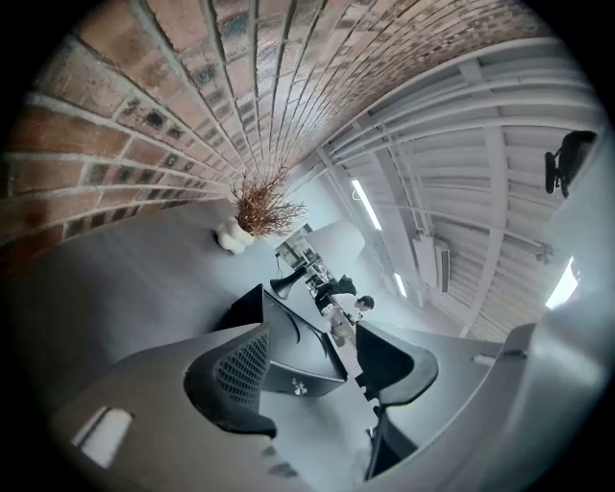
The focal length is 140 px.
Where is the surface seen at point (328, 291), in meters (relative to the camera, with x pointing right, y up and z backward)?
(0.293, -0.740, -2.394)

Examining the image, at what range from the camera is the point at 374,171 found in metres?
2.484

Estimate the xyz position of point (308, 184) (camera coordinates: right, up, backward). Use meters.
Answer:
(-0.048, 1.614, -3.469)

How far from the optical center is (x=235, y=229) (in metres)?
0.362

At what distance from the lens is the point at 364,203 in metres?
2.672

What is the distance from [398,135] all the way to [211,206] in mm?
2225

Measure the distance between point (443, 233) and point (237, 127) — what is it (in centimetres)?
306.6

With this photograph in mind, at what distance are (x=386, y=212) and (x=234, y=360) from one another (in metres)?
3.431

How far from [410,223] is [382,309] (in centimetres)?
274.7

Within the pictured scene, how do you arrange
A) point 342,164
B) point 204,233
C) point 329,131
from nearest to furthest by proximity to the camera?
point 204,233 → point 329,131 → point 342,164

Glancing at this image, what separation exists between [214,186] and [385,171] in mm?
2406

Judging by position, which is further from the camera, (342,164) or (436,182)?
(342,164)

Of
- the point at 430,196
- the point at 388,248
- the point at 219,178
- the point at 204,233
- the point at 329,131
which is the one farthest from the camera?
the point at 388,248

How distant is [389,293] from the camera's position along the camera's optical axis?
4.128 metres

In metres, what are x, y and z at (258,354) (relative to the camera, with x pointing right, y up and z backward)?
(-0.034, -0.068, -0.078)

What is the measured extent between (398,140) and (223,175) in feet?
6.309

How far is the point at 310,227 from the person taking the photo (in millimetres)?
3816

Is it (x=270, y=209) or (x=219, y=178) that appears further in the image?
(x=219, y=178)

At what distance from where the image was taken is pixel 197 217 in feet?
1.130

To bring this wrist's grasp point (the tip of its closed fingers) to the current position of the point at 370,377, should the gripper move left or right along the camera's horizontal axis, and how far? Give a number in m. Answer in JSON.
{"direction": "right", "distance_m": 0.032}

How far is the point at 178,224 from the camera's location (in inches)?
9.90

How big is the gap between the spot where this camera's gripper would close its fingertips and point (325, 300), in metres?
2.346

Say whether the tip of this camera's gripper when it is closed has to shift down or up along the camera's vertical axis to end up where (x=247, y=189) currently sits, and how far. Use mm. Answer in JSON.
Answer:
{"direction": "up", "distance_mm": 209}

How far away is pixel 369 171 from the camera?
2.592m

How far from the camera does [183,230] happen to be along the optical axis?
0.845 feet

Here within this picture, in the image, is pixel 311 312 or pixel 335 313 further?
pixel 335 313

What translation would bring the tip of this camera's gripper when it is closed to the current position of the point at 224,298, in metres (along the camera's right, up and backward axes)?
(-0.179, -0.047, -0.145)
